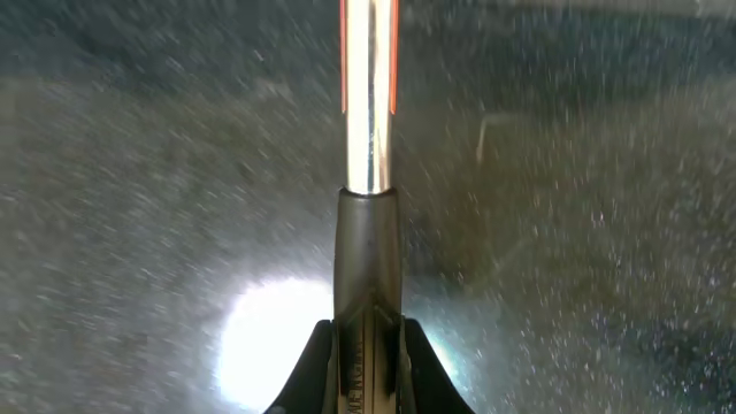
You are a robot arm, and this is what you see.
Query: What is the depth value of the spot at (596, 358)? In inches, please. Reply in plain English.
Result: Around 7.8 inches.
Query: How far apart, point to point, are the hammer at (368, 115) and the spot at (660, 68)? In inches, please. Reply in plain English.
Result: 8.7 inches or so.
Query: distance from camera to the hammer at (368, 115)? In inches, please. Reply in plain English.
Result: It's about 2.8 inches away.
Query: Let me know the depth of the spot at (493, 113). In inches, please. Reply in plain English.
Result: Looks like 8.5 inches.
